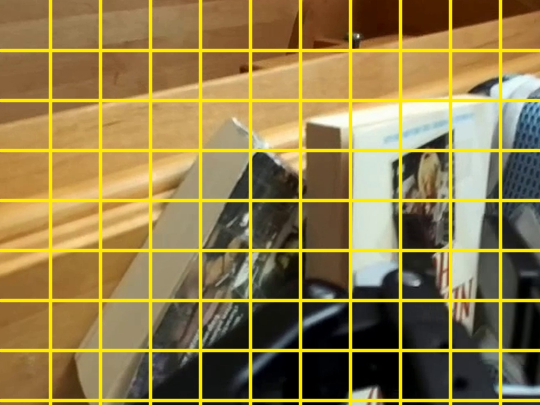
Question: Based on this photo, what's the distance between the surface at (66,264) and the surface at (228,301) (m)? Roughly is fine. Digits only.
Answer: 0.06

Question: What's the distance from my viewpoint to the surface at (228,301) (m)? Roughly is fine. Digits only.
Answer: 0.22

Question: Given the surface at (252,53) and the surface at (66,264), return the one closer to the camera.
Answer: surface at (66,264)

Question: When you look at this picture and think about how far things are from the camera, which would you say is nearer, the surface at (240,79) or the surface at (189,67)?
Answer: surface at (240,79)

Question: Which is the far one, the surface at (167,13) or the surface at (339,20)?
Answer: surface at (339,20)

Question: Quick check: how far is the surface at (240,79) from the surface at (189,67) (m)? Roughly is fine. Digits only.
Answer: 0.42

